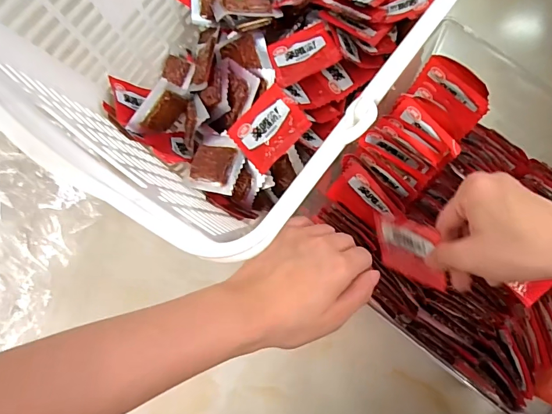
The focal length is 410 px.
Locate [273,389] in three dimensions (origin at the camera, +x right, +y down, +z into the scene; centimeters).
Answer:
(-0.2, 20.3, 45.7)

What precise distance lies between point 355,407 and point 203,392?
6.64 inches

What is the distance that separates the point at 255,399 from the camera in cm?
45.5

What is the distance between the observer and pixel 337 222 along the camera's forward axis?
42.4 cm

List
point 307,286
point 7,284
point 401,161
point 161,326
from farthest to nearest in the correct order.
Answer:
point 7,284, point 401,161, point 307,286, point 161,326

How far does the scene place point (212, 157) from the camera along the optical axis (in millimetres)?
414

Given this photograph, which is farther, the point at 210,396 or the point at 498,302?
the point at 210,396

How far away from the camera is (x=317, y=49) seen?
0.436 metres

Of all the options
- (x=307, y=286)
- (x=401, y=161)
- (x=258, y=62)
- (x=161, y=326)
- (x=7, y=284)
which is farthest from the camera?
(x=7, y=284)

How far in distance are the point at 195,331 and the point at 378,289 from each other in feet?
0.727

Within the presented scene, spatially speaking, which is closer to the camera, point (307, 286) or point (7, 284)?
point (307, 286)

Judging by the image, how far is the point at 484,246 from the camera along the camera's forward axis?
10.01 inches

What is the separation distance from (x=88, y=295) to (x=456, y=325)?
408 millimetres

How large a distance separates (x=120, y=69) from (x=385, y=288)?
37.4 cm

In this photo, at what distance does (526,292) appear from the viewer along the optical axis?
0.376 m

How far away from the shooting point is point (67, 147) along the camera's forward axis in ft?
0.909

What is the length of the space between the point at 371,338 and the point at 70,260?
0.359 meters

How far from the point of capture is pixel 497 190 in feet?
0.862

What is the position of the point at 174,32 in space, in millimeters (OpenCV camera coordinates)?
(-121, -209, 499)

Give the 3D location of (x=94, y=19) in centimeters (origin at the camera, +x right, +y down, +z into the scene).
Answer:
(-17.5, -18.2, 40.8)

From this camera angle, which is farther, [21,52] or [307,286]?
[21,52]

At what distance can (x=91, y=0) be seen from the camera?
1.286 ft

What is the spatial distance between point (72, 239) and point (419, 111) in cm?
40.9
